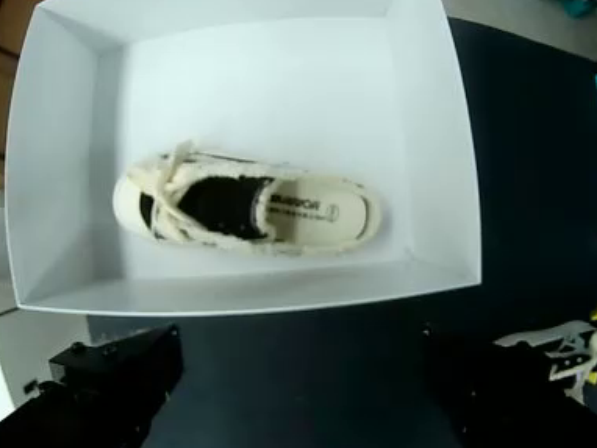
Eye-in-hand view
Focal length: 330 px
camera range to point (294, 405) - 35.0 cm
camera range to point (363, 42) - 33.7 cm
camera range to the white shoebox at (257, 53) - 33.5 cm
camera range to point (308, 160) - 34.0 cm
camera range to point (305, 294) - 24.0 cm
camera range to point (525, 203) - 34.7 cm
